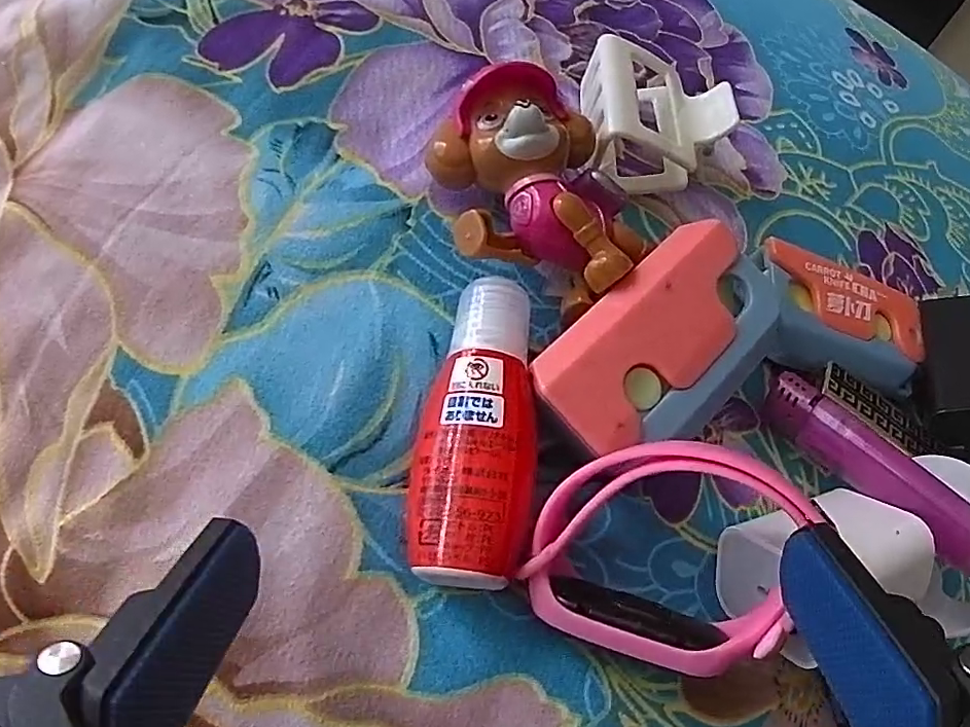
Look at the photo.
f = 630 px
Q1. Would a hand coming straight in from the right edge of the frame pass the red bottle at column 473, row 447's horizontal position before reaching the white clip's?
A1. no

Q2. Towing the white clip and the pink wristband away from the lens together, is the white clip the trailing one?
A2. no

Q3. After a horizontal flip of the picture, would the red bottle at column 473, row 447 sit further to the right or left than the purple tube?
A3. right

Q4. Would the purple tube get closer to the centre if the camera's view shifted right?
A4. yes

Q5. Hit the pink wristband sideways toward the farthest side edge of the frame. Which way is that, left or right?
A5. left

